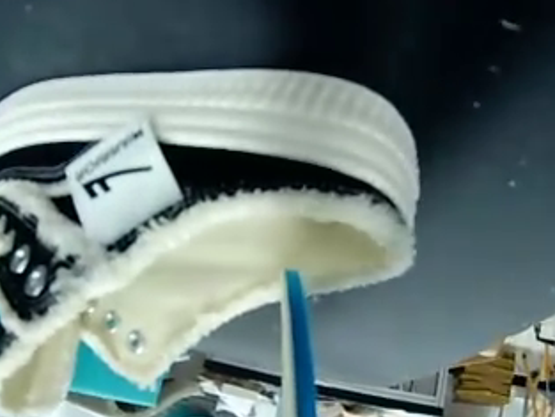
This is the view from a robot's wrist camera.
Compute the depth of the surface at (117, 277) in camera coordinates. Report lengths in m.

approx. 0.102 m

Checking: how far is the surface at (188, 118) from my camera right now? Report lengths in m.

approx. 0.120 m

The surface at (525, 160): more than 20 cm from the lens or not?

no

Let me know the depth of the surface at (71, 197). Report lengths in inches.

approx. 4.8 in

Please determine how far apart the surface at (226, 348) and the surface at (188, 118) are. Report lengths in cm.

approx. 61.0 cm

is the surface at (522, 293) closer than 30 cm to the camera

yes

